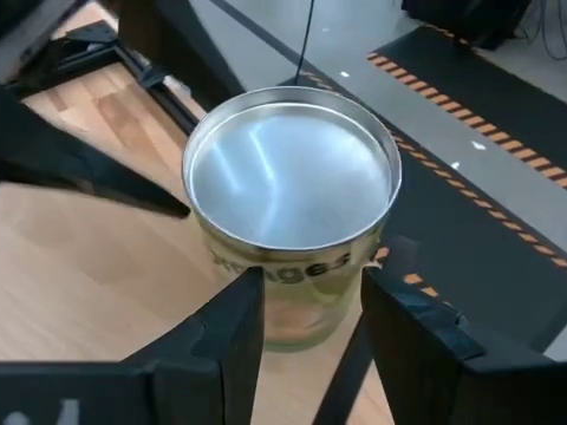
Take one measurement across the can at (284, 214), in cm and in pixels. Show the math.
Physical size: about 7.0 cm
Edge pixels: (213, 258), (396, 145)
Size in the image = sqrt((396 - 213)^2 + (258 - 145)^2) = 215 px
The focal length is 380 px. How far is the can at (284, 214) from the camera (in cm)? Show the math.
Distance = focal length * physical size / size in the image = 380 * 7.0 / 215 = 12.4 cm
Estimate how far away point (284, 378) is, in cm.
17.6
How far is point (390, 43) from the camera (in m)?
2.096
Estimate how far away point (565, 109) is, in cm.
178.9
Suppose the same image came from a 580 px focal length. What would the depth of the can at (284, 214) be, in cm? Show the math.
Distance = focal length * physical size / size in the image = 580 * 7.0 / 215 = 18.9 cm
